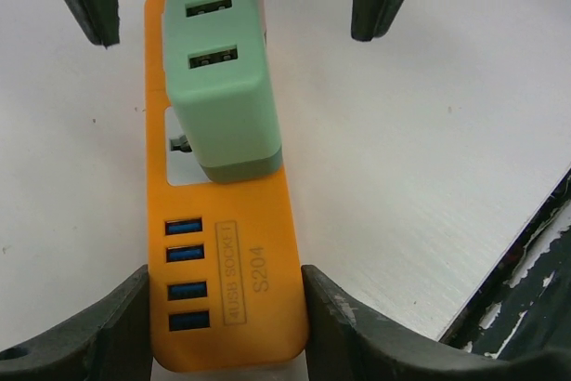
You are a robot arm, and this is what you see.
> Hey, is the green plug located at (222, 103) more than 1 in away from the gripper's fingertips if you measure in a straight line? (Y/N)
Y
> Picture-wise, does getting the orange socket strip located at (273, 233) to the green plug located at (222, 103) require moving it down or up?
up
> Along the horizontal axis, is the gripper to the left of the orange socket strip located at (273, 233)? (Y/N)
Y
